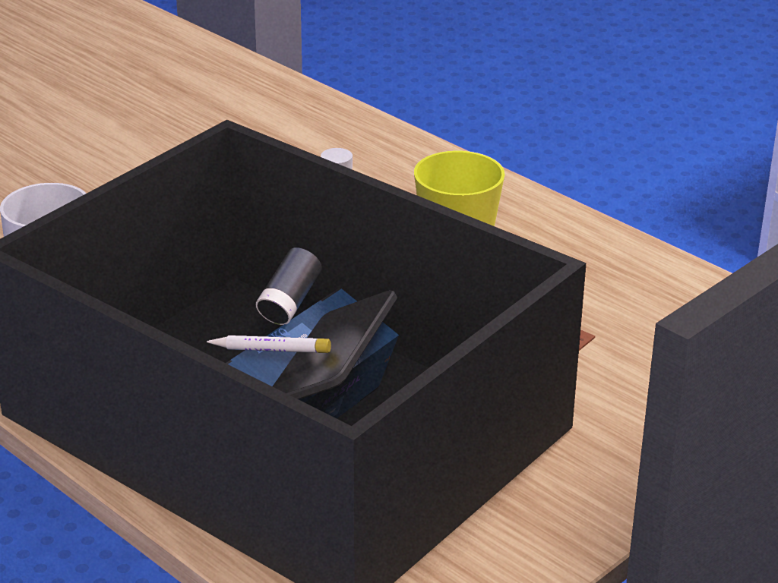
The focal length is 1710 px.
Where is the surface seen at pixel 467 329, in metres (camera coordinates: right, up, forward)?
(0.069, -0.034, 1.505)

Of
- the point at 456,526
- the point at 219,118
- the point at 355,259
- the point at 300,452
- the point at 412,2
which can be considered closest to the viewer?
the point at 300,452

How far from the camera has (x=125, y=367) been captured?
134.4 centimetres

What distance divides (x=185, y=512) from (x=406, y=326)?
290mm

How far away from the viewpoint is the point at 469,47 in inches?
142.35

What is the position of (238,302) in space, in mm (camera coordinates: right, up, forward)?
(-145, -11, 1647)

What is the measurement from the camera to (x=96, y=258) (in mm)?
1510

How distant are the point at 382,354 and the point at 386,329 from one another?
0.021m

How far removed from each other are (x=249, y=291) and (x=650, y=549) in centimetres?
80.0

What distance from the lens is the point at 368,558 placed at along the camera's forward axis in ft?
4.195

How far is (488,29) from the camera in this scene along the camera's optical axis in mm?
3690

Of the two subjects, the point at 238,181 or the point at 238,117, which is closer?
the point at 238,181

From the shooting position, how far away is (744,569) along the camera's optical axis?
101.6 centimetres

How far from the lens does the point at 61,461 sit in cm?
145.0

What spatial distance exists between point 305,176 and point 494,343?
31.6cm

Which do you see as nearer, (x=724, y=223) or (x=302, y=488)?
(x=302, y=488)

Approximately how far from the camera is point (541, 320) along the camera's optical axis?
137.0 centimetres

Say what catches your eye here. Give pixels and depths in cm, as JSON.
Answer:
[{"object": "battery", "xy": [289, 286], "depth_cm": 144.8}]
